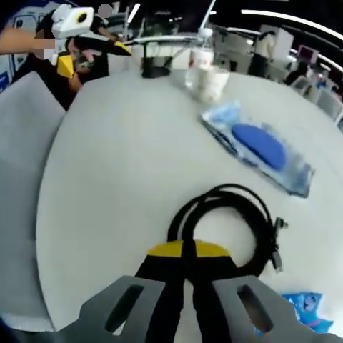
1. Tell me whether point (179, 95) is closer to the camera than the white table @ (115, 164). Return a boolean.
false
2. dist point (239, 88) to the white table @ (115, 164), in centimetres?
46.5 centimetres
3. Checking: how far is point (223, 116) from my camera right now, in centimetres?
25.5 centimetres
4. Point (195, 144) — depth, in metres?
0.219 metres
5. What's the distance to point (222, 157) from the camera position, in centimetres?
20.5 centimetres
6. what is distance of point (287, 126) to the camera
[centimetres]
29.1 centimetres
